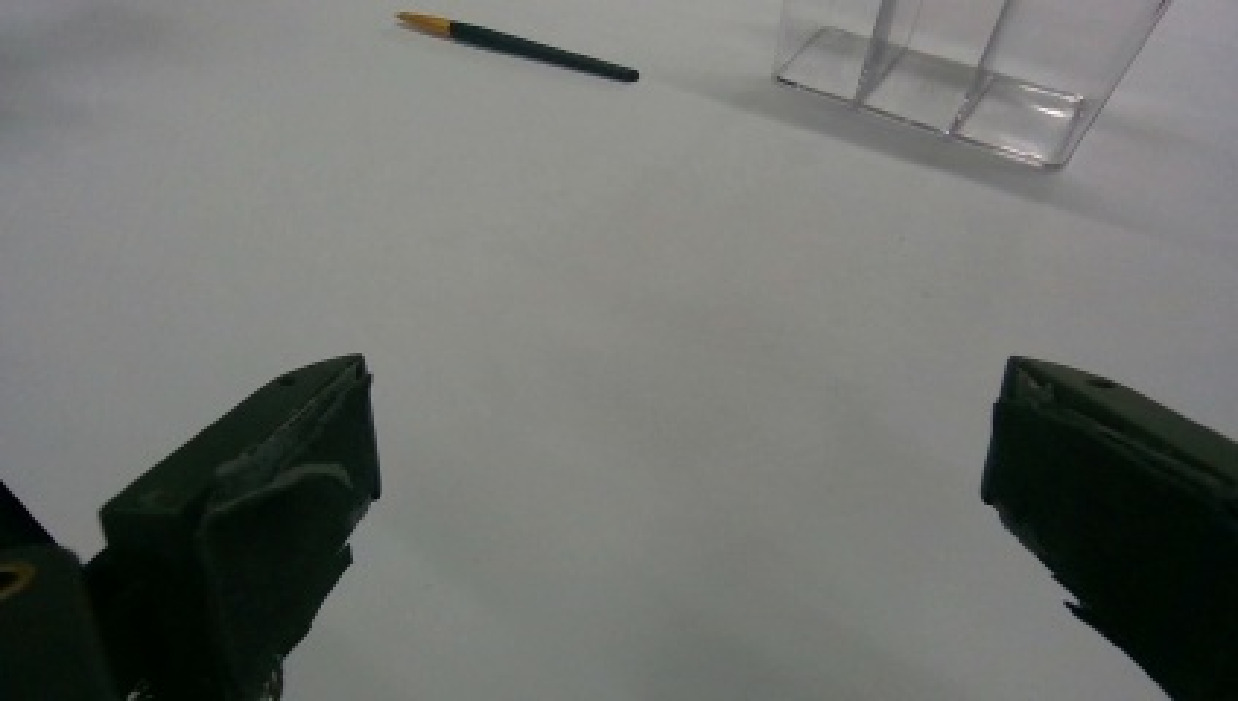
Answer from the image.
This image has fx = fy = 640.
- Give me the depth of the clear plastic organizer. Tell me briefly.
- Looks like 23.5 centimetres.
